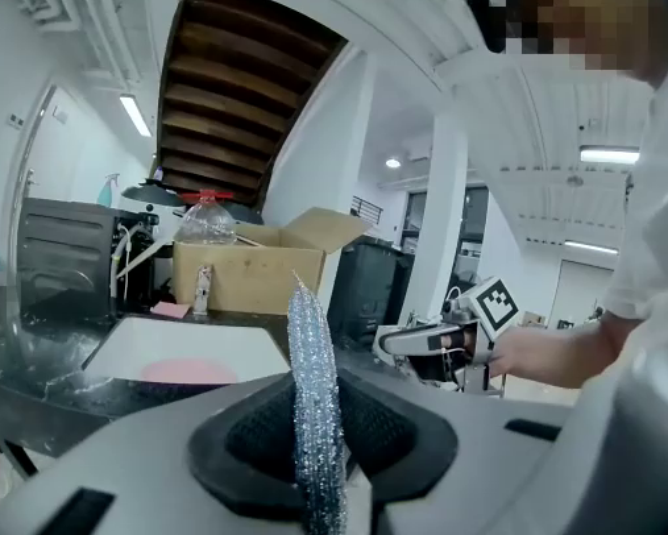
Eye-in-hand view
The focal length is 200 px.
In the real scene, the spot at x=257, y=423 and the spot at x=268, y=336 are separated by 0.56 m, point to point.
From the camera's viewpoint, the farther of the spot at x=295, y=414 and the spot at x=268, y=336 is the spot at x=268, y=336.
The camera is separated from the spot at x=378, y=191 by 5.53 m.
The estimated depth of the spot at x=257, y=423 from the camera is 0.06 m.
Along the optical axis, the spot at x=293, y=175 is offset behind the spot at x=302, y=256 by 1.03 m.
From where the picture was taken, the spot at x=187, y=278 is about 0.57 m away.
